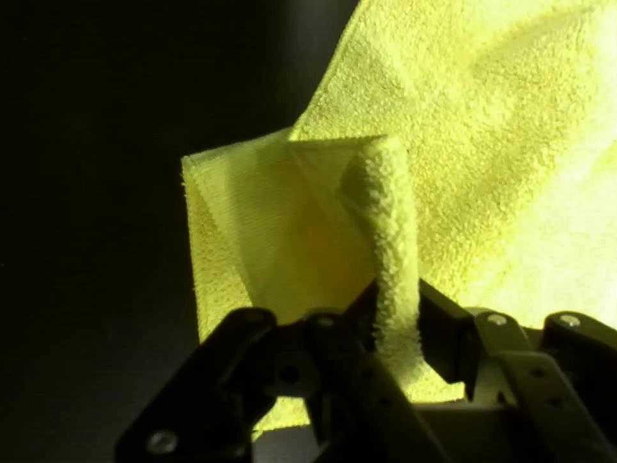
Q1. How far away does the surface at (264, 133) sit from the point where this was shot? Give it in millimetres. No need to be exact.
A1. Maybe 239 mm.

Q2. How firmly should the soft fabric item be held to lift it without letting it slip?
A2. Firmly, by a pinched fold.

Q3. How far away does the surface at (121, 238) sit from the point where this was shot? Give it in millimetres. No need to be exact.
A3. It's about 234 mm away.

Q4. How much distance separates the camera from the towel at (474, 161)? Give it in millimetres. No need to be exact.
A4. 225 mm, roughly.

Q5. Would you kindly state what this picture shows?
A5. The picture shows a black robotic gripper at a raised fold of a yellow, fuzzy cloth resting on a dark surface.

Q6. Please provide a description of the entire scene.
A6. A yellow cloth with a fuzzy, terry-like texture lies partly folded and rumpled on a very dark surface. Black gripper fingers with visible screws reach in from the bottom edge, and a raised fold of the cloth stands between them. The right side of the cloth is brightly lit, while the left side of the scene is mostly dark.

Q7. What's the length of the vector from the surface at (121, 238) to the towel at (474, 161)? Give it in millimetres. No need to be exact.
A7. Straight line: 176 mm.

